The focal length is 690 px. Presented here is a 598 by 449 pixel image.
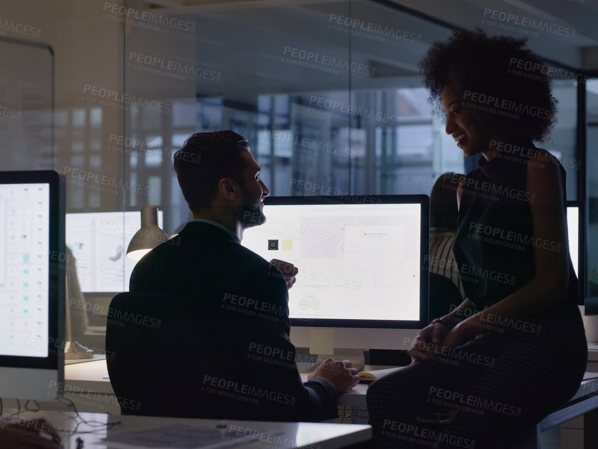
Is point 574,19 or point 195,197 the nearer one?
point 195,197

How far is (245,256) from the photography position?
5.00 feet

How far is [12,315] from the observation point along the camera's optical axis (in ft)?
4.11

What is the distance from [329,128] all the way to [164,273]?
3890mm

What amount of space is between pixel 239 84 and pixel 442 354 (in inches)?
143

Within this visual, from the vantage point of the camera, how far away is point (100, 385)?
1.90 metres

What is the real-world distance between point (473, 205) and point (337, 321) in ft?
1.77

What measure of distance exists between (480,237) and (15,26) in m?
3.38

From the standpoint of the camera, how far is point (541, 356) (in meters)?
1.55

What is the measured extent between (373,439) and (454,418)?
20cm

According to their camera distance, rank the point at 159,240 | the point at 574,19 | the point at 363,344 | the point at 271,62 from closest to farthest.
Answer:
the point at 363,344
the point at 159,240
the point at 271,62
the point at 574,19

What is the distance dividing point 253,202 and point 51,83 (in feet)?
9.18

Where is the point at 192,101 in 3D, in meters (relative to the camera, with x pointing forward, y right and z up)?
(4.55, -0.71, 0.82)

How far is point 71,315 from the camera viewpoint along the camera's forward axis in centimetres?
246

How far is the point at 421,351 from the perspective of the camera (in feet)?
5.84

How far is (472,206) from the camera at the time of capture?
1.79 m

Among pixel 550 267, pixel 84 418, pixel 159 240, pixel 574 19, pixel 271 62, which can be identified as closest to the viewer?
pixel 84 418

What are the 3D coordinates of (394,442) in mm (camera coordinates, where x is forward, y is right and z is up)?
(1582, 222, -503)

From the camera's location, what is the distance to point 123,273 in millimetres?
4002

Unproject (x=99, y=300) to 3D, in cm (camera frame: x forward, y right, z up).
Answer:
(389, -113, -43)

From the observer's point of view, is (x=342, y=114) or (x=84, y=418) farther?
(x=342, y=114)

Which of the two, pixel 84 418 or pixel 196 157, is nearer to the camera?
pixel 84 418

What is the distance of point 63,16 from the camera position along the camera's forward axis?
4125 mm
